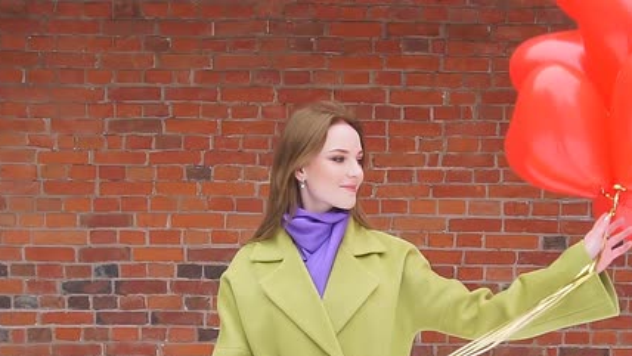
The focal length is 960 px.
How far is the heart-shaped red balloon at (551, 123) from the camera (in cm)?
211.5
